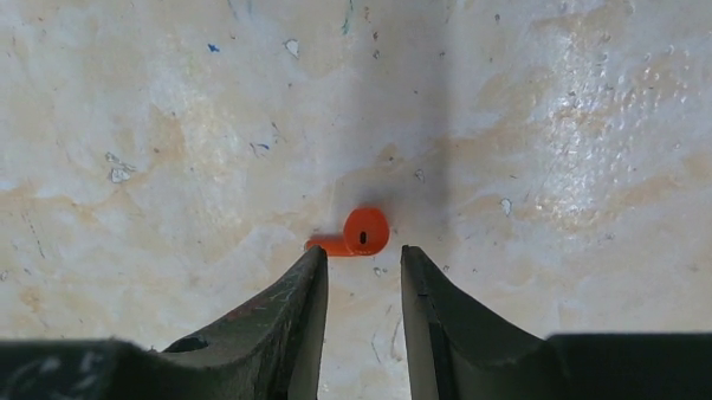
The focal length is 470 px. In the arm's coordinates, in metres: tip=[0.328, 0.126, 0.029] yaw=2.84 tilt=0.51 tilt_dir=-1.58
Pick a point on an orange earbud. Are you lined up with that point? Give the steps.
Orange earbud: pixel (363, 237)
Spot straight below the gripper: (370, 241)
Offset right in the picture ~ -0.003 m
Offset up in the picture ~ 0.001 m
Picture right, in the arm's axes = (cos(yaw), sin(yaw)) = (cos(2.84), sin(2.84)) = (-0.955, 0.297)
Picture up, in the arm's axes = (-sin(yaw), cos(yaw)) = (-0.297, -0.955)
Move = offset right * picture right + offset up * picture up = -0.003 * (-0.955, 0.297) + 0.001 * (-0.297, -0.955) = (0.003, -0.002) m
Goal = tip + move = (0.328, 0.126) + (0.003, -0.002) = (0.331, 0.124) m
Length of the move = sqrt(0.003**2 + (-0.002)**2) = 0.004 m
Lined up (within 0.02 m)? 0.004 < 0.02, so yes
